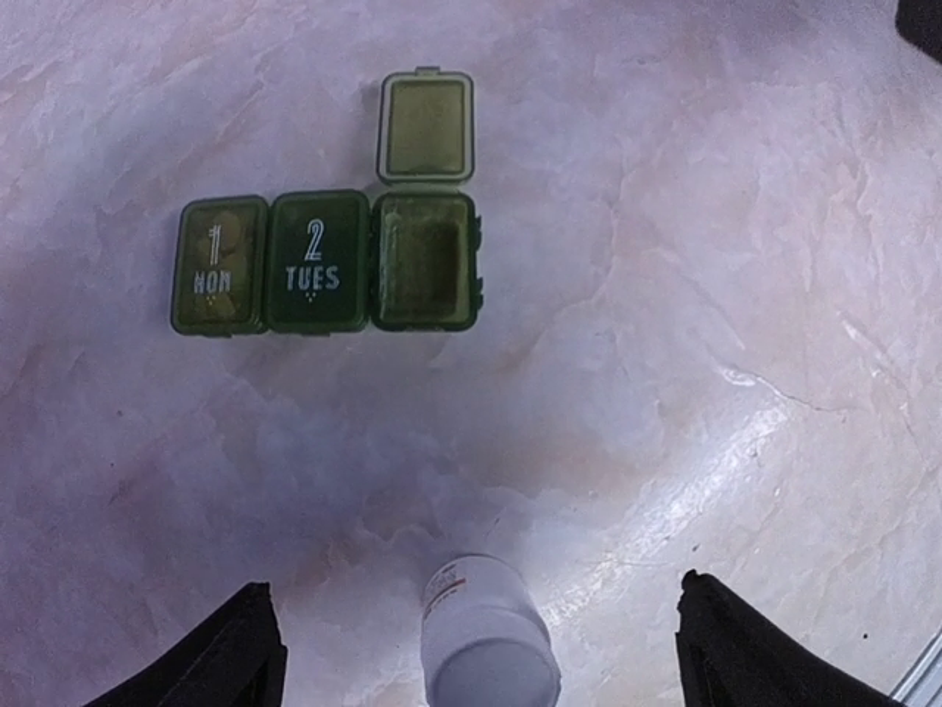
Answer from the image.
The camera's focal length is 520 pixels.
Q: If the gripper traveled in a straight line from the camera to each object, which trip would be shorter, the white pill bottle located at (486, 637) or the lid located at (427, 114)?
A: The white pill bottle
Q: Measuring distance in pixels from the image's bottom edge, which of the white pill bottle located at (486, 637) or the lid located at (427, 114) is closer?
A: The white pill bottle
Q: If someone said the lid located at (427, 114) is farther from the camera than the white pill bottle located at (486, 637), would they be right or wrong?
A: Right
Q: If the image is revealed gradually from the bottom up, which of the lid located at (427, 114) or the white pill bottle located at (486, 637) appears first?
A: The white pill bottle
